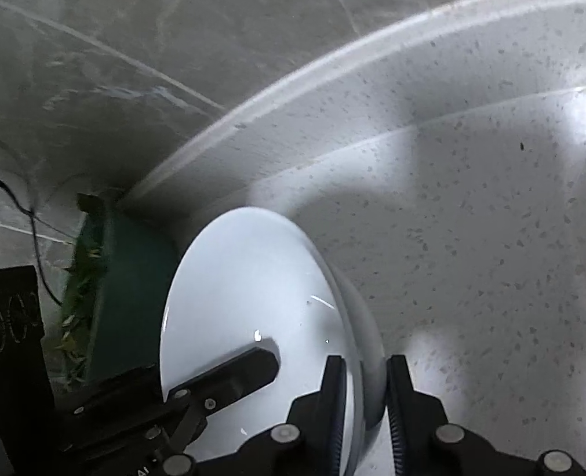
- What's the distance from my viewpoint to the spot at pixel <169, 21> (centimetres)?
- It's 15.2 centimetres away.
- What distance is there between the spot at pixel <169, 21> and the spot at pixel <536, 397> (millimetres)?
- It's about 247 millimetres.
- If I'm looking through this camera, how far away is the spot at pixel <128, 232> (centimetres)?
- 27.7 centimetres from the camera.
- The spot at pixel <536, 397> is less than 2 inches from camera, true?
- No.
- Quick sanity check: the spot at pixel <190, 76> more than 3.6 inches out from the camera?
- Yes.
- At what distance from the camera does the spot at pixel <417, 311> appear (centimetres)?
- Its depth is about 16.1 centimetres.
